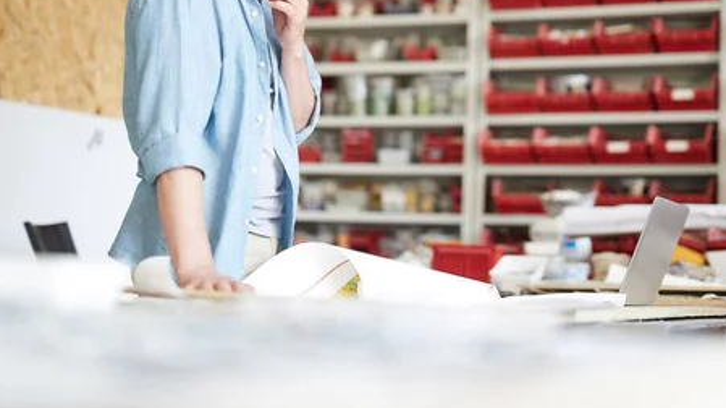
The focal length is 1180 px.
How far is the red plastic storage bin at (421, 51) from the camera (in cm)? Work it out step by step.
Edge pixels: (401, 51), (437, 52)
Real span ≈ 18.0 cm
Span in the image = √((437 - 401)² + (52 - 51)²) = 36 px
Distance = focal length · real span / span in the image = 1180 · 18.0 / 36 = 590.0 cm
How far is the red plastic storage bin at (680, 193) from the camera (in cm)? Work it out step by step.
Edge pixels: (646, 191), (715, 191)
Real span ≈ 31.9 cm
Span in the image = 715 - 646 = 69 px
Distance = focal length · real span / span in the image = 1180 · 31.9 / 69 = 545.5 cm
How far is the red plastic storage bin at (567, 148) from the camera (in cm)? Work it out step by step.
Edge pixels: (531, 141), (603, 141)
Real span ≈ 33.1 cm
Span in the image = 603 - 531 = 72 px
Distance = focal length · real span / span in the image = 1180 · 33.1 / 72 = 542.5 cm
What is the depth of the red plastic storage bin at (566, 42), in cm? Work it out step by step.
Edge pixels: (538, 39), (594, 42)
Real span ≈ 26.2 cm
Span in the image = √((594 - 538)² + (42 - 39)²) = 56 px
Distance = focal length · real span / span in the image = 1180 · 26.2 / 56 = 552.1 cm
